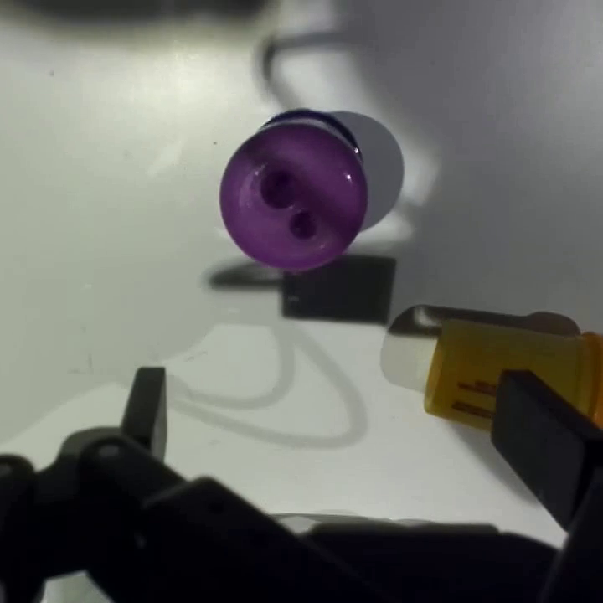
To pan the camera from the yellow cup at <577, 363> toward the purple cup at <294, 182>, which way should it not turn, left or right?
Answer:
right
If I add a logo on one half, which half makes it overlap the yellow cup at <577, 363>, right or left?
Answer:
right
